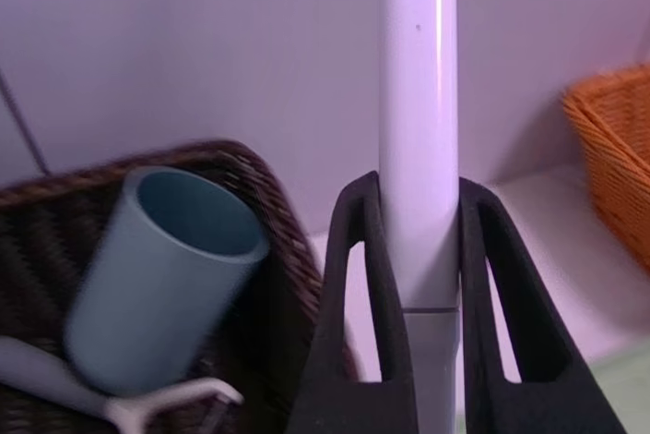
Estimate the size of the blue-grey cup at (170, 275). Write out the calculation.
Physical span ≈ 11.6 cm
Edge pixels: (121, 395), (210, 181)
Span in the image = √((210 - 121)² + (395 - 181)²) = 232 px
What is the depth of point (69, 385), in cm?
31.4
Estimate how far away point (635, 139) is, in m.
0.458
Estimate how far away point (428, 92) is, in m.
0.116
